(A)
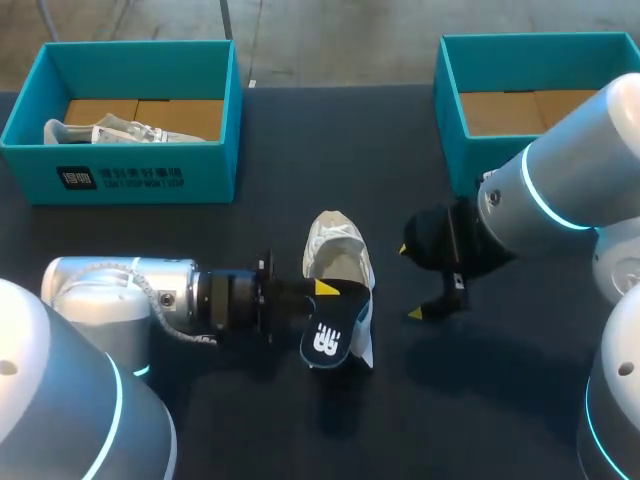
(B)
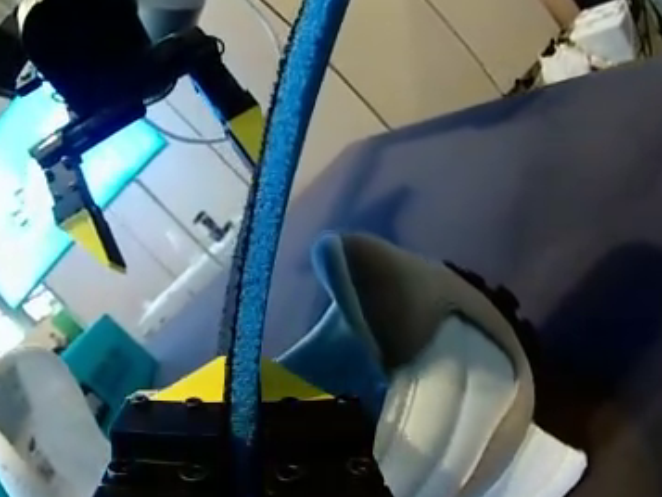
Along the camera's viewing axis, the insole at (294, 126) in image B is 0.064 metres out.
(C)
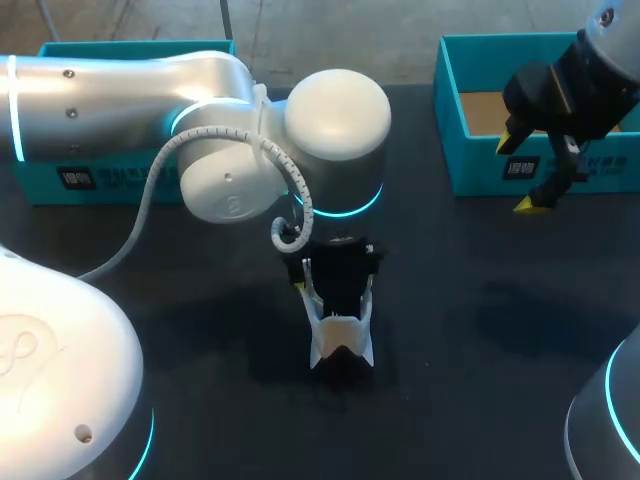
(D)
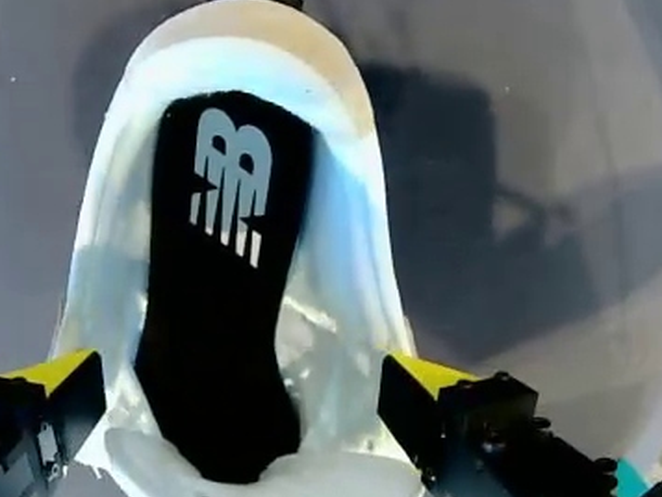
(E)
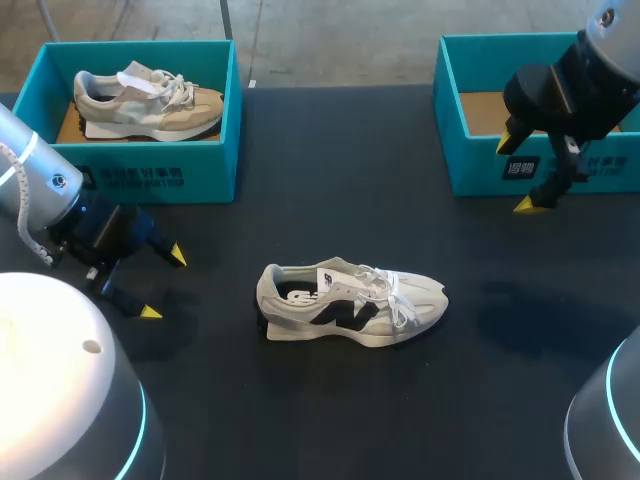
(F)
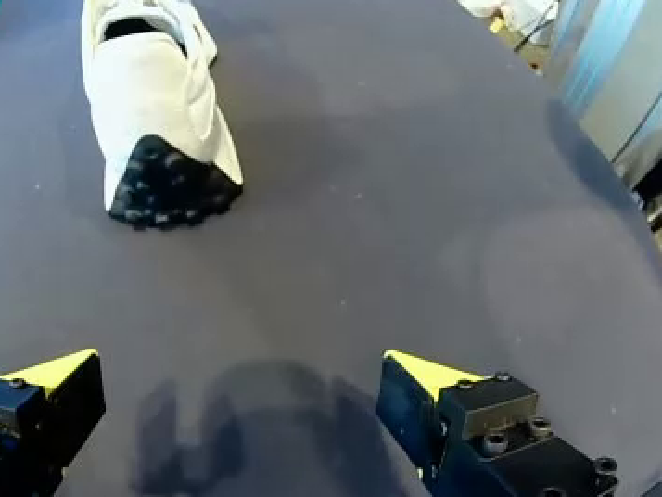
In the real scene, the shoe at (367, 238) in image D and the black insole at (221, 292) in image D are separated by 0.068 metres, point to point.
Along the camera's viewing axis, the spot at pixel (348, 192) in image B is 0.663 metres out.
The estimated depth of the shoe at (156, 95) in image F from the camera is 0.155 metres.
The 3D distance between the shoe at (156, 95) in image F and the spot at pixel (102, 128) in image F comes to 0.039 metres.
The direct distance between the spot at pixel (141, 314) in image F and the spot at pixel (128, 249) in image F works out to 0.045 metres.
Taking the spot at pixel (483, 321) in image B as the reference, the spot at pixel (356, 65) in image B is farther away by 1.974 metres.
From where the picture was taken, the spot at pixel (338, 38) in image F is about 0.349 metres away.
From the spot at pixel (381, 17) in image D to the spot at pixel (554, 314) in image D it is 0.225 metres.
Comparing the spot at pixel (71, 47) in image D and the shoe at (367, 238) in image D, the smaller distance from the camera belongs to the shoe at (367, 238) in image D.
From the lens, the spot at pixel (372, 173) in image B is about 0.641 metres away.
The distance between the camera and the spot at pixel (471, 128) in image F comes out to 0.308 metres.
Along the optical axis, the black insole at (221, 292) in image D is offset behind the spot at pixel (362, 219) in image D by 0.040 metres.
